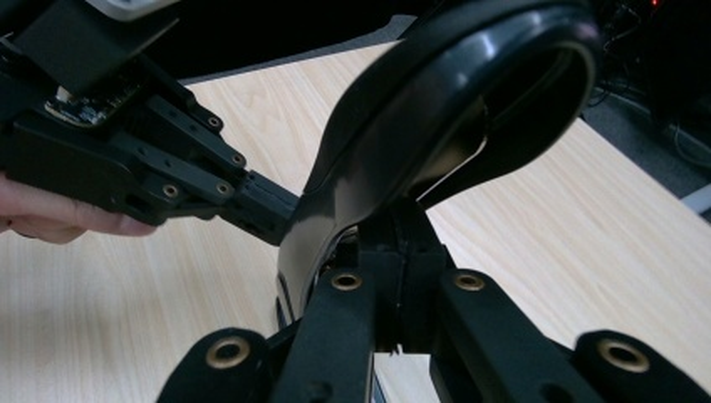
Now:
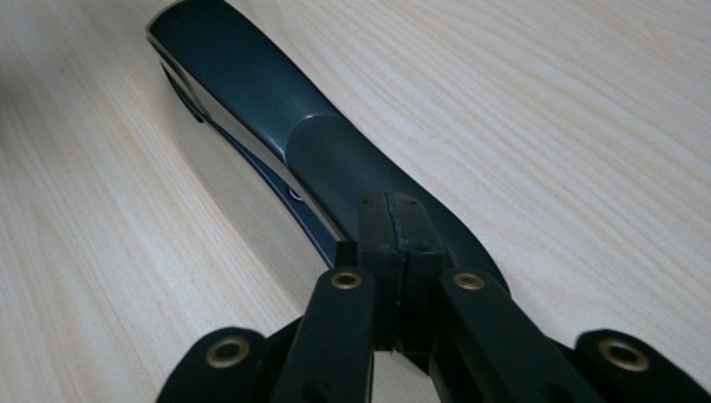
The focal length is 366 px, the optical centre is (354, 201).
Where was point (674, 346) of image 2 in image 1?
out of view
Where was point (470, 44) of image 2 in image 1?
hidden
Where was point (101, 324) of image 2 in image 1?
out of view
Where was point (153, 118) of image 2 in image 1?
hidden
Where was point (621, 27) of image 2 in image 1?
hidden
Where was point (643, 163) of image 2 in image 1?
out of view
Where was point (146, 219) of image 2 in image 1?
out of view
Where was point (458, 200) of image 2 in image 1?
out of view
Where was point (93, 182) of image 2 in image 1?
out of view
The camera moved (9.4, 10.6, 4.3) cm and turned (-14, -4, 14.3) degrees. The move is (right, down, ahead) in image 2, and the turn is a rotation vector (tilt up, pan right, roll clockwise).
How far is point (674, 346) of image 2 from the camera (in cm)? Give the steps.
Same point in image 1: out of view, so can't triangulate
Depth by eye: about 16.2 cm
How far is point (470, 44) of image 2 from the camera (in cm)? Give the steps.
Same point in image 1: hidden, so can't triangulate
Depth by eye: about 23.5 cm
